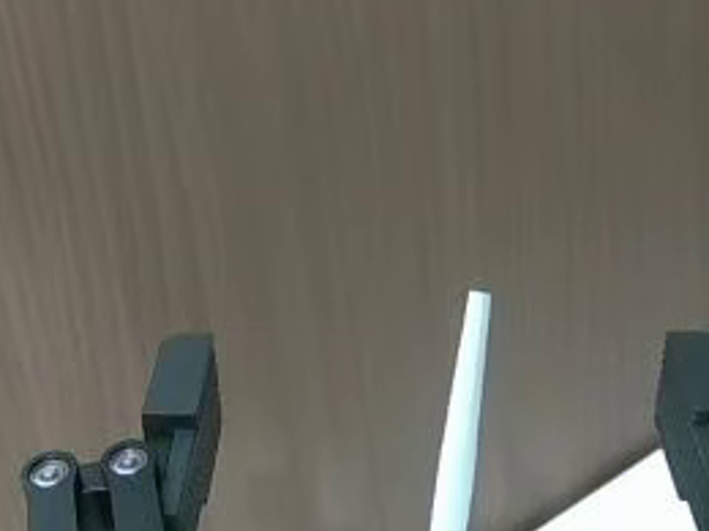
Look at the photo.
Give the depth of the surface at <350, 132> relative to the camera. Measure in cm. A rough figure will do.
I'd estimate 39 centimetres.
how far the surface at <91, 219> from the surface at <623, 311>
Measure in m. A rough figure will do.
Somewhere around 0.28 metres.
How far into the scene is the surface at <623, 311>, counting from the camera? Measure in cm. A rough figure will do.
The depth is 51 centimetres.
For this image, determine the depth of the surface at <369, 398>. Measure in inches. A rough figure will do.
Approximately 17 inches.
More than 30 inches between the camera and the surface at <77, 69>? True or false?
False.
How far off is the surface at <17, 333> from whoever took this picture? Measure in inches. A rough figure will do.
It's 13 inches away.
